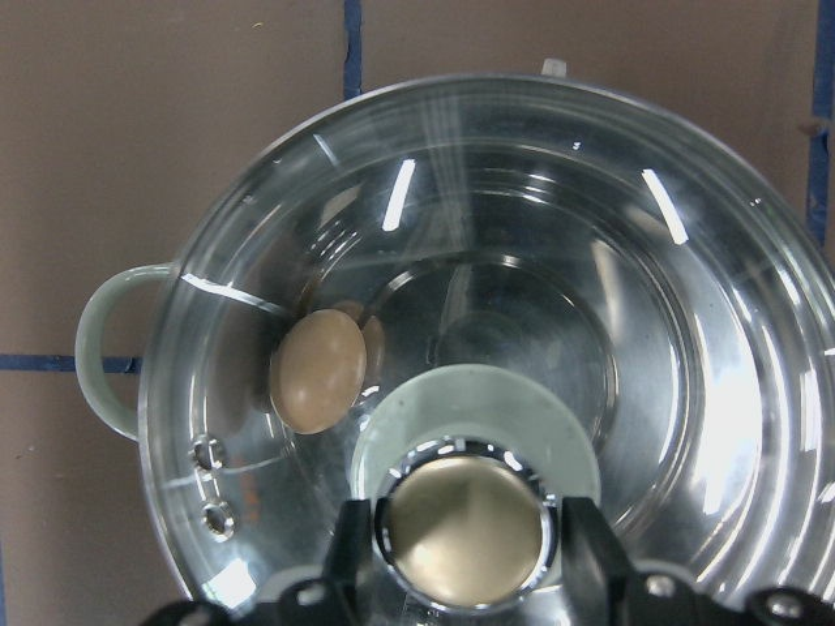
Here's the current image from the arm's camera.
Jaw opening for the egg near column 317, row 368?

42mm

